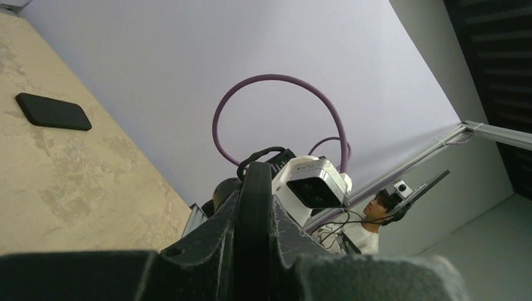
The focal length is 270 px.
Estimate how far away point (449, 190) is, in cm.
267.2
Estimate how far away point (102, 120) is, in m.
0.750
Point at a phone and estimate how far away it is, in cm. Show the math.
Position in the image: (49, 112)
Endpoints: (20, 107), (88, 120)
Size in the image = sqrt((88 - 20)^2 + (120 - 107)^2) = 69 px
True size ≈ 14.3 cm
Depth = focal length * true size / size in the image = 270 * 14.3 / 69 = 56.0 cm
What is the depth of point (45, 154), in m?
0.514
